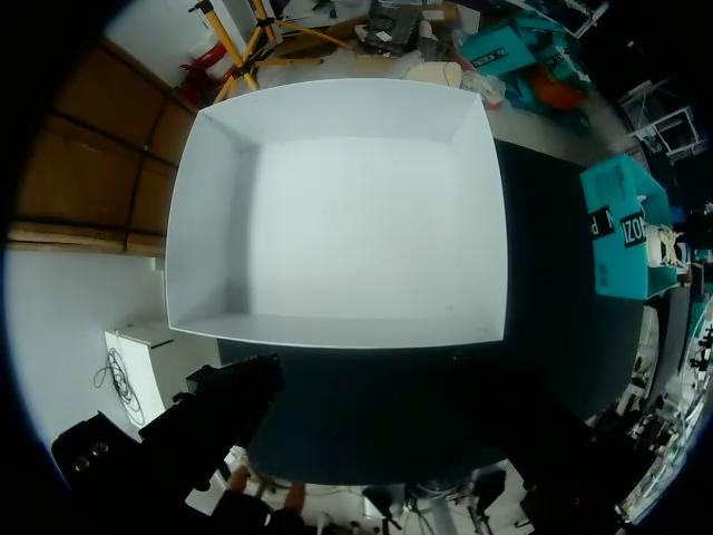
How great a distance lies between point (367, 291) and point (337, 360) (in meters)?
0.12

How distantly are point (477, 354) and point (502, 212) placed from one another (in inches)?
9.72

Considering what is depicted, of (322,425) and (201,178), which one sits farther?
(322,425)

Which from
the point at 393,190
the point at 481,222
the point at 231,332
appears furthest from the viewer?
the point at 393,190

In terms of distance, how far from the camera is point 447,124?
11.13 inches

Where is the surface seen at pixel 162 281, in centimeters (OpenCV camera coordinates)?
(-95.7, 3.1, 81.5)

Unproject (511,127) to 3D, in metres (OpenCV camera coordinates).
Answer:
(0.909, -0.901, 1.019)

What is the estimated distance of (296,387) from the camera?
0.34m

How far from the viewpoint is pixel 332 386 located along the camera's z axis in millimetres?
344

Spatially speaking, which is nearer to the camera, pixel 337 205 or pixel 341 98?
pixel 341 98

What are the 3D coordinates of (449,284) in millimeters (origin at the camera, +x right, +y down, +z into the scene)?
(131, 15, 343)

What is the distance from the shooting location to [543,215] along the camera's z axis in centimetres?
34.3

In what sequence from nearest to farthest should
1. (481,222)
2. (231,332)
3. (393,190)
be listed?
(231,332) → (481,222) → (393,190)

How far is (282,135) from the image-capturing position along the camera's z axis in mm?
321

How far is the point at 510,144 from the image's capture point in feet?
1.13

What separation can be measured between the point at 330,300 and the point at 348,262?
0.203 feet

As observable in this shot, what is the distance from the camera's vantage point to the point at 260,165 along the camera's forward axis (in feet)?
1.12

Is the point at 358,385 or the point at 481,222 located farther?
the point at 358,385

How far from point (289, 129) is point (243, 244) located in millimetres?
199

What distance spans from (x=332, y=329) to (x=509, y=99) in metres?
1.72

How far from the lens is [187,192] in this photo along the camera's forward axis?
0.741ft

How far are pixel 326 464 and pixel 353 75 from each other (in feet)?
5.35

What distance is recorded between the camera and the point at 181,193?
0.21 metres
